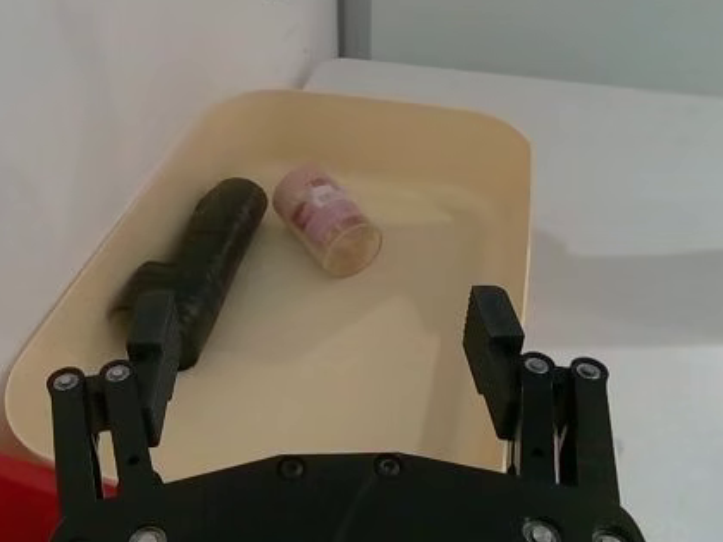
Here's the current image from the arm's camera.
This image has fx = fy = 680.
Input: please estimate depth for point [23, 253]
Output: 313 mm
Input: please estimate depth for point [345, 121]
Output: 544 mm
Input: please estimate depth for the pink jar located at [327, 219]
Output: 475 mm
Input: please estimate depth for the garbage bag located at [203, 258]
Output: 432 mm
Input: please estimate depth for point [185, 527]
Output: 108 mm
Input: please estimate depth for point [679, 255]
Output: 531 mm
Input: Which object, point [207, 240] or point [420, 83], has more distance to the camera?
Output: point [420, 83]
